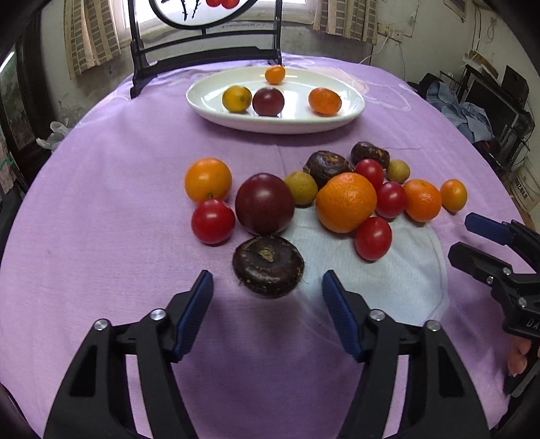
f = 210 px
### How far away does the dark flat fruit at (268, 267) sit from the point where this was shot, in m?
0.111 m.

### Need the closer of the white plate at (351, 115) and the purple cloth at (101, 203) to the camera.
The purple cloth.

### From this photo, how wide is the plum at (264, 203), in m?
0.038 m.

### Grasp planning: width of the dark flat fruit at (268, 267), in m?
0.041 m.

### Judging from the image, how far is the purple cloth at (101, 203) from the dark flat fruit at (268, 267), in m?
0.180 m.

